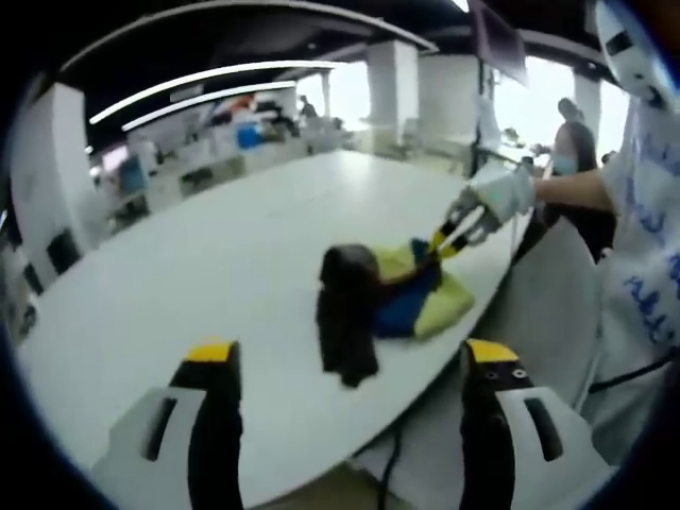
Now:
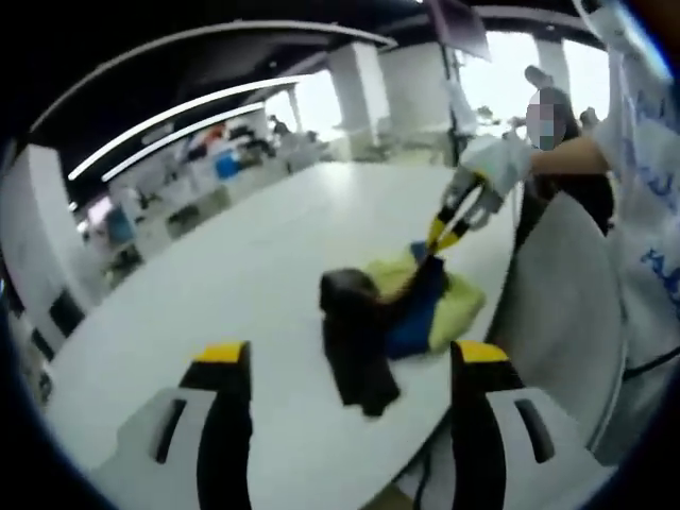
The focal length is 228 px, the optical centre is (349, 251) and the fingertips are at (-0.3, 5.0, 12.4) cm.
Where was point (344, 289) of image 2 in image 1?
[354, 263]
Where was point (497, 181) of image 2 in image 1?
[500, 210]
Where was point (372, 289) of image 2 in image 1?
[375, 267]
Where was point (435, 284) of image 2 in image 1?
[429, 279]
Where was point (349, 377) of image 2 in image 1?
[334, 347]
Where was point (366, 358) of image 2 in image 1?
[353, 332]
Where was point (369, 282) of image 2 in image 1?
[374, 260]
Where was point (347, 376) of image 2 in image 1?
[334, 346]
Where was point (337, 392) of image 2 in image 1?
[320, 359]
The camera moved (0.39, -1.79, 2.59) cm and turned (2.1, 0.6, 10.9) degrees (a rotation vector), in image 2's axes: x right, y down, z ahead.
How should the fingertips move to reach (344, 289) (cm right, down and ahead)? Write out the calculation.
Same point in image 1: (354, 263)
Lens distortion: too large to triangulate
Estimated depth ≈ 26.3 cm
Right of the camera = (x - centre x) · depth / focal length = (344 - 349) · 26.3 / 228 = -0.6 cm
Down from the camera = (y - centre y) · depth / focal length = (289 - 251) · 26.3 / 228 = 4.4 cm
From the fingertips = (right, down, depth) - fingertips = (-0.6, 4.4, 26.3) - (-0.3, 5.0, 12.4) = (-0.3, -0.6, 13.9) cm
Between the fingers? no
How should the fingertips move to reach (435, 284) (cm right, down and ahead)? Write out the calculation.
Same point in image 1: (429, 279)
Lens distortion: too large to triangulate
Estimated depth ≈ 31.9 cm
Right of the camera ≈ 12.8 cm
Down from the camera ≈ 4.9 cm
From the fingertips = (right, down, depth) - fingertips = (12.8, 4.9, 31.9) - (-0.3, 5.0, 12.4) = (13.1, -0.1, 19.5) cm
Between the fingers? no
